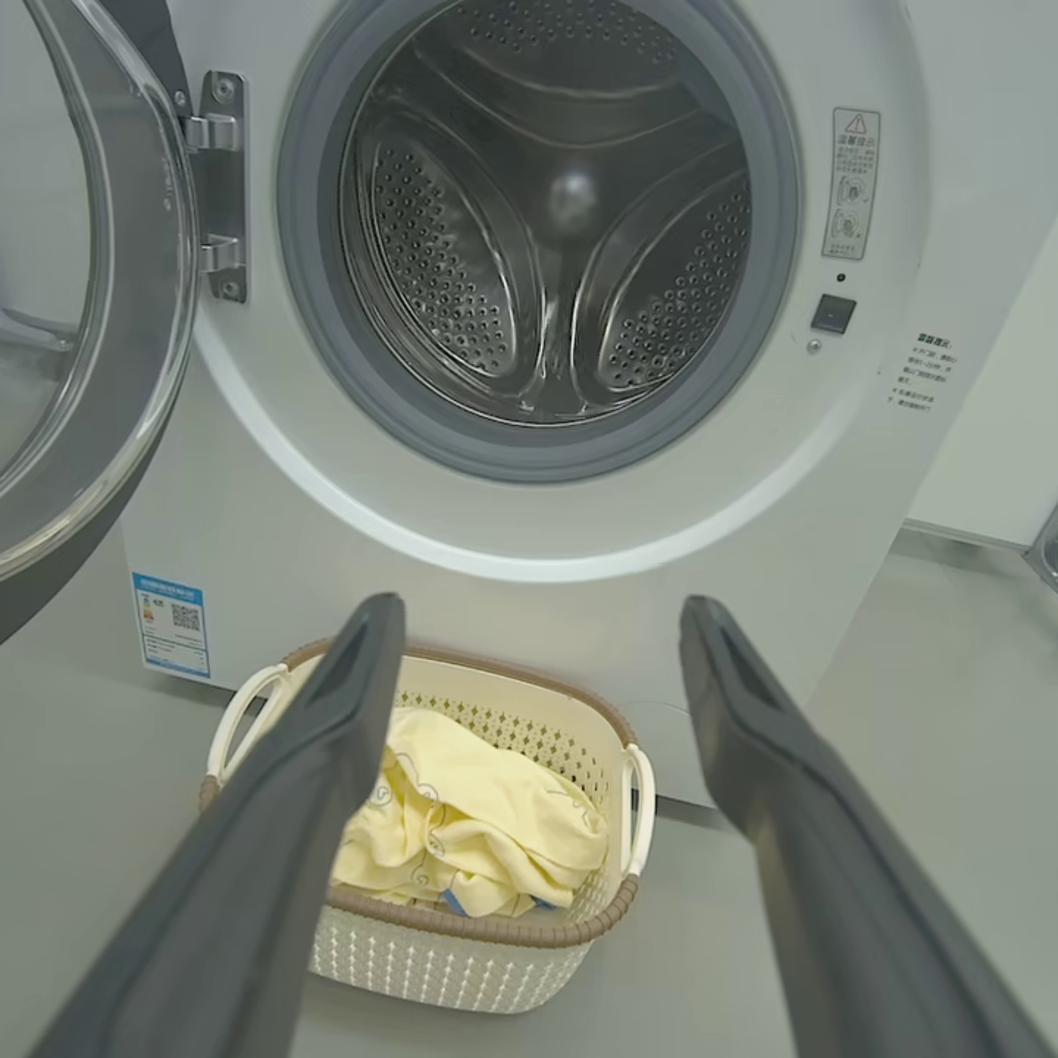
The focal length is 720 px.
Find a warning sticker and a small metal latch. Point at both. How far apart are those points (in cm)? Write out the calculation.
Warning sticker: pixel (855, 122), depth ≈ 39.6 cm
Small metal latch: pixel (216, 127), depth ≈ 42.5 cm
Difference across the image ≈ 36.8 cm
Depth difference = 42.5 - 39.6 = 2.9 cm
Straight-line distance = sqrt(difference across the image^2 + depth difference^2) = sqrt(36.8^2 + 2.9^2) = 36.9 cm
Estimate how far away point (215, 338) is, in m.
0.508
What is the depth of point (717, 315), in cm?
45.8
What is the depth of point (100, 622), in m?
0.751
